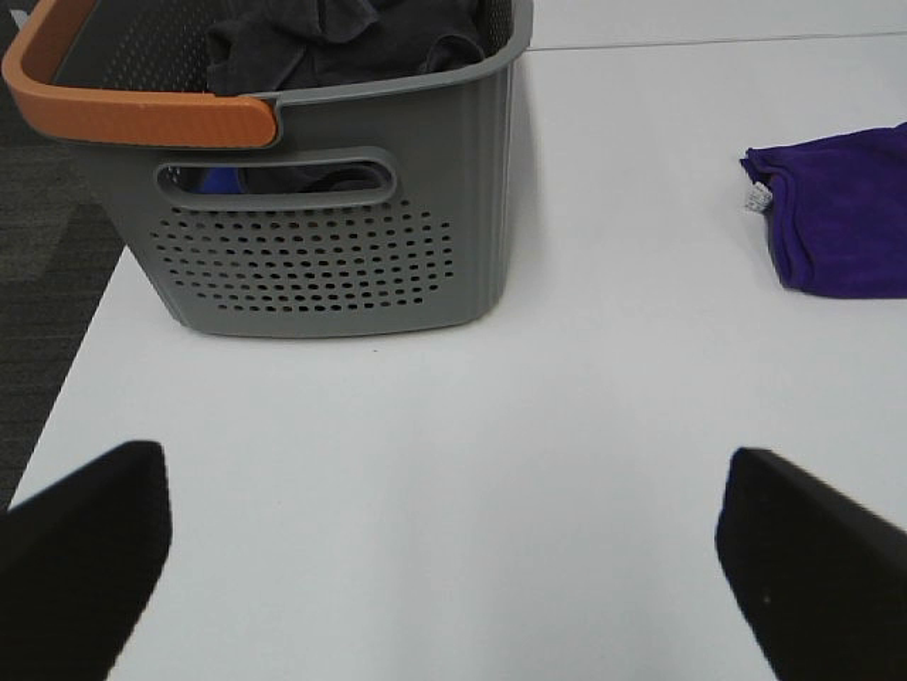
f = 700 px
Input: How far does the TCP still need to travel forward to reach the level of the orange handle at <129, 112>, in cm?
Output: 21.9 centimetres
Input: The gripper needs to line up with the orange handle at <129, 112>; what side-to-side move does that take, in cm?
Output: 13.7 centimetres to the left
